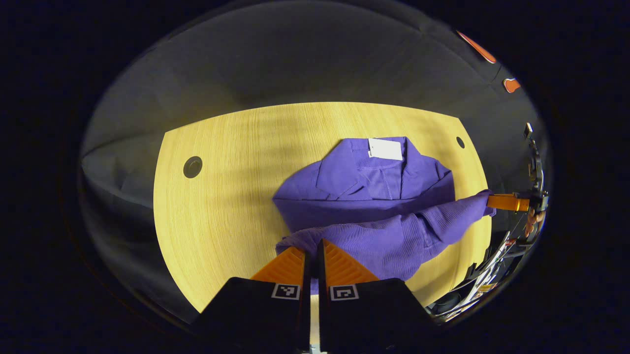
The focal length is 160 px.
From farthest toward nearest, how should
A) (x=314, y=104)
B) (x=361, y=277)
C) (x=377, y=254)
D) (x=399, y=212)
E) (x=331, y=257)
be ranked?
1. (x=314, y=104)
2. (x=399, y=212)
3. (x=377, y=254)
4. (x=331, y=257)
5. (x=361, y=277)

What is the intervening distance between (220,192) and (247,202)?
0.069m

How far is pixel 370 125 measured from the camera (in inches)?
14.28

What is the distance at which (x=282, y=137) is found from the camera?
0.333 metres

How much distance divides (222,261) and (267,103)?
1.404ft

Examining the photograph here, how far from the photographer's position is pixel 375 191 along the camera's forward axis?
30.6 centimetres

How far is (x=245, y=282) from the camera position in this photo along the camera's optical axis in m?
0.065

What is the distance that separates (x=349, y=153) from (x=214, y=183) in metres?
0.300

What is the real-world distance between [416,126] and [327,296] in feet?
1.711

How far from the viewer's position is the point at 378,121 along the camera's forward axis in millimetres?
369

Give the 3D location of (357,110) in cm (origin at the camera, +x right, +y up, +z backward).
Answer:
(11.4, 21.4, -36.9)

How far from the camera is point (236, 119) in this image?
33.4 centimetres

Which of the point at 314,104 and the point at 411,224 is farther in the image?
the point at 314,104

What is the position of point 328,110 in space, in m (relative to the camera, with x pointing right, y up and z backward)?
(0.034, 0.201, -0.360)

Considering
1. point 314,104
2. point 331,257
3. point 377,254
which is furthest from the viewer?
point 314,104

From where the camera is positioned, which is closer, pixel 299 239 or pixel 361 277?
pixel 361 277

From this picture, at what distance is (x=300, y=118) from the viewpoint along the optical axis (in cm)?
34.8

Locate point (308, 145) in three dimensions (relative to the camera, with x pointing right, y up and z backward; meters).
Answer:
(-0.012, 0.089, -0.334)

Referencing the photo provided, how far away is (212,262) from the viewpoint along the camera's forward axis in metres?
0.245

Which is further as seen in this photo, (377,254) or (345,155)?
(345,155)

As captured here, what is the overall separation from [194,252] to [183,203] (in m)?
0.133

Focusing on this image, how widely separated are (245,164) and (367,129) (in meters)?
0.303

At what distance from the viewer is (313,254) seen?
122 mm
